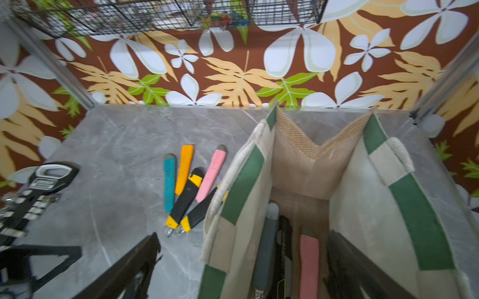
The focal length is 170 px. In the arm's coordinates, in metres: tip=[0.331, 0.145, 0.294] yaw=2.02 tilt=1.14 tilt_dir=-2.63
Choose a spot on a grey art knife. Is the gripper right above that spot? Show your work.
Grey art knife: at (265, 245)
Where the gripper would land: (256, 278)
Error right in the picture ≈ 0.020 m
Error up in the picture ≈ 0.049 m
Picture right, in the arm's axes = (cos(yaw), sin(yaw)) = (cos(2.02), sin(2.02)) = (-0.434, 0.901)
Picture up, in the arm's axes = (-sin(yaw), cos(yaw)) = (-0.901, -0.434)
Move = error right * picture right + error up * picture up = 0.020 * (-0.434, 0.901) + 0.049 * (-0.901, -0.434) = (-0.053, -0.003) m
Target = tip + move = (0.331, 0.145) + (-0.053, -0.003) = (0.278, 0.142) m
Length of the move = sqrt((-0.053)^2 + (-0.003)^2) = 0.053 m
Lined up (within 0.02 m)? 0.053 >= 0.02, so no
